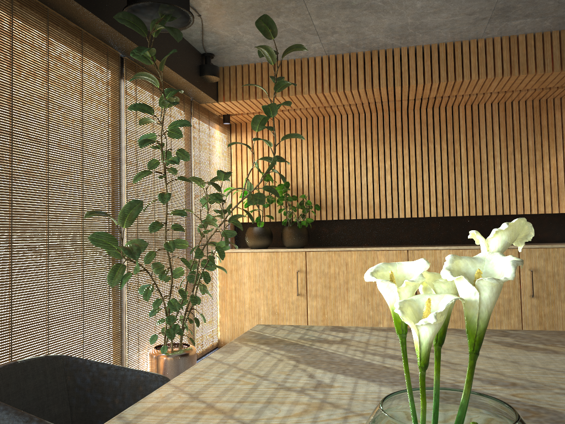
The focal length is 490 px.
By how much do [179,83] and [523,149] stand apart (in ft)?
14.0

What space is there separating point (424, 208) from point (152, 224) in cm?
391

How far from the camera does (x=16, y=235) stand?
306 centimetres

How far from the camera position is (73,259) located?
11.8ft

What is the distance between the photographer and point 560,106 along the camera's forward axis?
238 inches

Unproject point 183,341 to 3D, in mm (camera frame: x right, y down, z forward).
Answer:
(-1133, 1480, 5596)

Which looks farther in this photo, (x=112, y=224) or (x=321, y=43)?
(x=321, y=43)

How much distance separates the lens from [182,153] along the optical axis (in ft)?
14.1

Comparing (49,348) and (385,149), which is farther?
(385,149)

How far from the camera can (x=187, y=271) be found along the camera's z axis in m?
5.49

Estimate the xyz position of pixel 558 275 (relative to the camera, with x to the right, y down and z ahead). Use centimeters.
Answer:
(307, 70, 544)

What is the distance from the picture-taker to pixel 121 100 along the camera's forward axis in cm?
433

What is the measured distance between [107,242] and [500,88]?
4529 millimetres

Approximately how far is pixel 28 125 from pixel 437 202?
4.88m

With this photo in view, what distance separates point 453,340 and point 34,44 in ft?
10.4

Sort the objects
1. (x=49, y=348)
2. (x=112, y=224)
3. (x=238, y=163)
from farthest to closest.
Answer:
(x=238, y=163), (x=112, y=224), (x=49, y=348)

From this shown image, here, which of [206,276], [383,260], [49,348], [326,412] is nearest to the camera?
[326,412]

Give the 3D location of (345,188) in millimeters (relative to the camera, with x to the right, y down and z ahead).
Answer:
(857, -318, 6636)

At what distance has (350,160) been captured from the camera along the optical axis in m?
6.64

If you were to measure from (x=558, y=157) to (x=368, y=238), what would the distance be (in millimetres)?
2554

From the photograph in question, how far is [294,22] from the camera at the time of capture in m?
4.73

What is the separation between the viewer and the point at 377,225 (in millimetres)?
6717

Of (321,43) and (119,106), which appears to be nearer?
(119,106)
